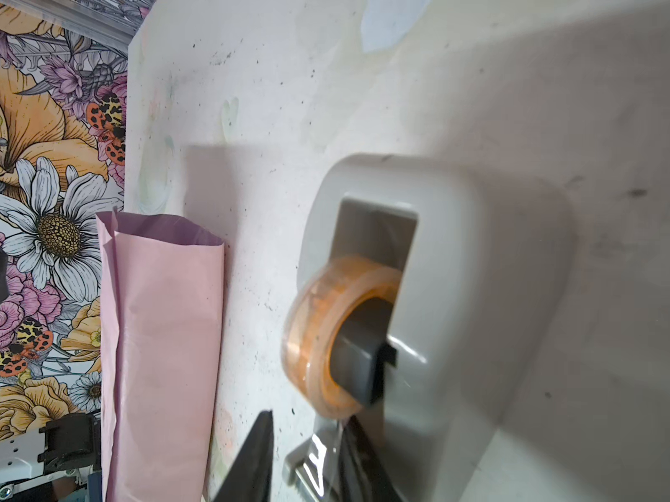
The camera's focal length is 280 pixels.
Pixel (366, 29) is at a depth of 13.5 cm.
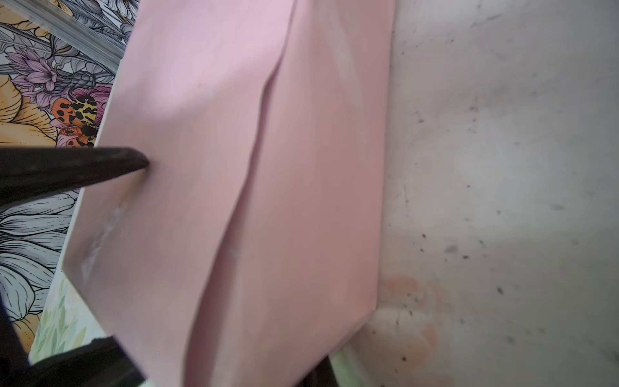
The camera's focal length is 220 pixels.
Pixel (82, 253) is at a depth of 9.8 cm.
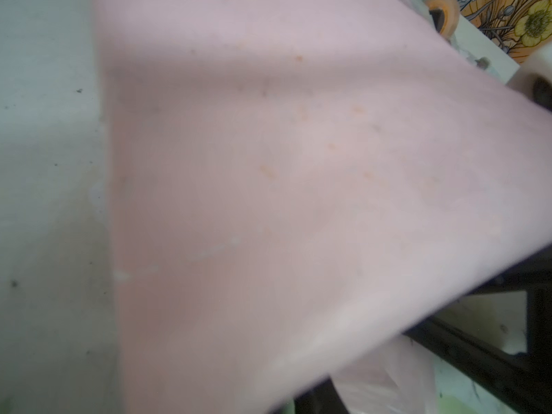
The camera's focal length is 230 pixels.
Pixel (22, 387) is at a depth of 7.8 cm.
